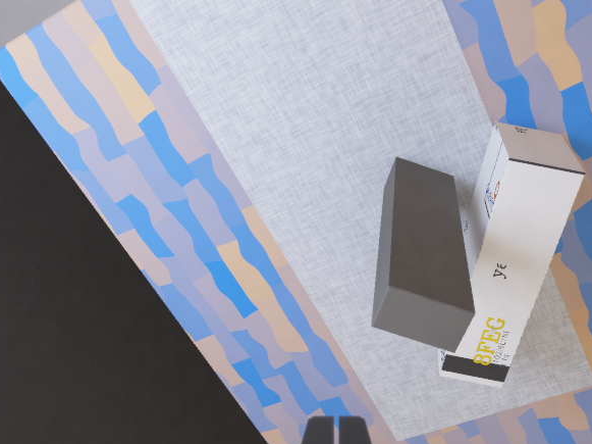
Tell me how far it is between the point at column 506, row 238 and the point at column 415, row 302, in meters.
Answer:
0.13
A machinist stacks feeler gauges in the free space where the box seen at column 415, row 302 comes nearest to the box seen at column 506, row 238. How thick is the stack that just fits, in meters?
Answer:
0.02
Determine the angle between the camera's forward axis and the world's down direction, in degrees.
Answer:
28
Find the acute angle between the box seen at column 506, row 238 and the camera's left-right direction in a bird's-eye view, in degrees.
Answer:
82
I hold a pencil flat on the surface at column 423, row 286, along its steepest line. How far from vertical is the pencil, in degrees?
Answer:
0
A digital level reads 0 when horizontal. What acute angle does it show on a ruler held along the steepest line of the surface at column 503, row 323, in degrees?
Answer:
0
